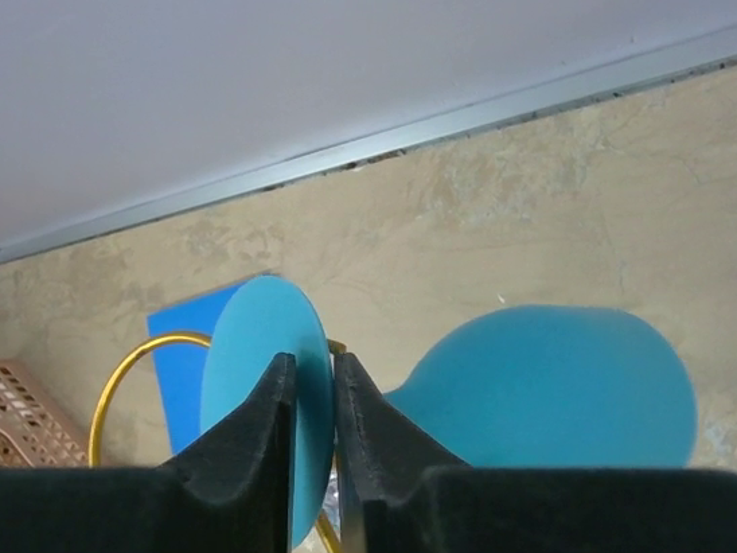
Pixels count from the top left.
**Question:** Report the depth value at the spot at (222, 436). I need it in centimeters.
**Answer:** About 8.8 centimeters.

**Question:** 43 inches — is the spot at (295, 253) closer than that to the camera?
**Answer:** Yes.

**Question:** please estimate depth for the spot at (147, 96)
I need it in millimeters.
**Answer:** About 451 millimeters.

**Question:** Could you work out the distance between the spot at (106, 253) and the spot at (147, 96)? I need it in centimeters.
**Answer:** About 31.7 centimeters.

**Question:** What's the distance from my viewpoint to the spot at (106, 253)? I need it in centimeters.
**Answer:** About 70.5 centimeters.

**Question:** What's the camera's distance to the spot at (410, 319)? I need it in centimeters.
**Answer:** About 51.6 centimeters.

